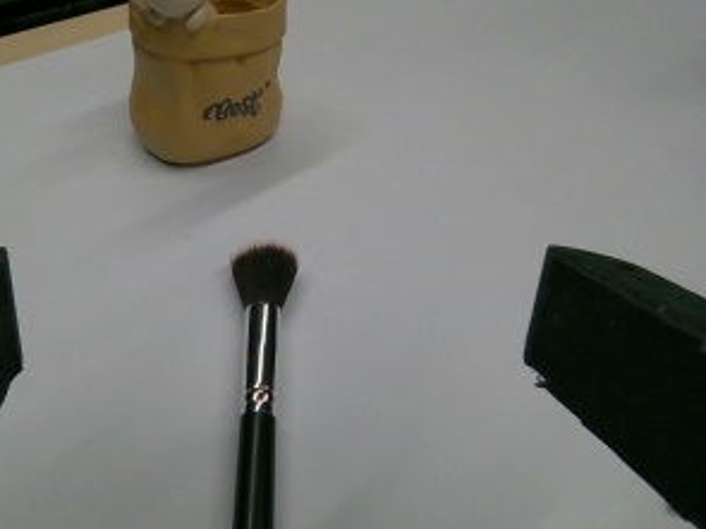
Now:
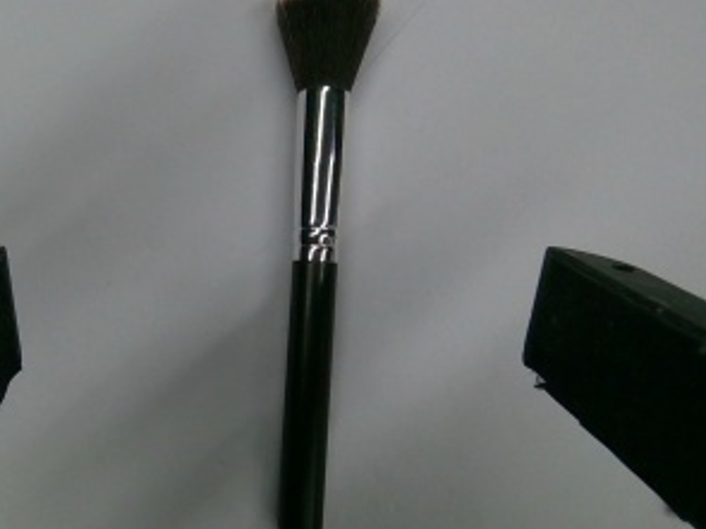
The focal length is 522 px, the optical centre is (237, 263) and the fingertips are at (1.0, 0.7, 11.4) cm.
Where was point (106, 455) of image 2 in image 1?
out of view
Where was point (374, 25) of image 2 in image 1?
[295, 275]
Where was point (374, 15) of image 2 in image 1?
[294, 269]
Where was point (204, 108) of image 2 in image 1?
[177, 322]
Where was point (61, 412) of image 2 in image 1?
out of view
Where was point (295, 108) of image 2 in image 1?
[242, 319]
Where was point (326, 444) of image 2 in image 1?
out of view
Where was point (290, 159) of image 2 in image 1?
[237, 351]
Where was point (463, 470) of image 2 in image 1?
out of view
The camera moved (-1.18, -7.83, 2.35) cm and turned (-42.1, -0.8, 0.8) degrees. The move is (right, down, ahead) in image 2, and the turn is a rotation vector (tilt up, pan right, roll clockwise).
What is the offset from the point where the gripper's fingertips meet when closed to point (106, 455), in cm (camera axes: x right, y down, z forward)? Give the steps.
In image 1: out of view, so can't triangulate
Estimated depth: about 13.8 cm
Right of the camera = (x - centre x) * depth / focal length = (106 - 237) * 13.8 / 522 = -3.5 cm
Down from the camera = (y - centre y) * depth / focal length = (455 - 263) * 13.8 / 522 = 5.1 cm
Offset = (right, down, depth) - fingertips = (-3.5, 5.1, 13.8) - (1.0, 0.7, 11.4) = (-4.5, 4.4, 2.4) cm
Is that point where the fingertips would close? no
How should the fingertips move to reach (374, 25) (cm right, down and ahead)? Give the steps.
In image 1: (295, 275)
Lens distortion: small
Without the rotation = (295, 275) rotated by (42.1, 0.8, -0.8) degrees = (319, -189)
Shift in y = -189 - 25 = -214 px
Pixels from centre = -189 - 263 = -452 px
Depth = (focal length * move down - pixels from centre * move ahead) / shift = (522 * (-7.83) - (-452) * 2.35) / (-214) = (-4087.26 - (-1062.2)) / (-214) = -3025.06 / (-214) = 14.1 cm
Right of the camera = (x - centre x) * depth / focal length = (374 - 237) * 14.1 / 522 = 3.7 cm
Down from the camera = (y - centre y) * depth / focal length = (25 - 263) * 14.1 / 522 = -6.4 cm
Offset = (right, down, depth) - fingertips = (3.7, -6.4, 14.1) - (1.0, 0.7, 11.4) = (2.7, -7.1, 2.7) cm
Is that point where the fingertips would close? no
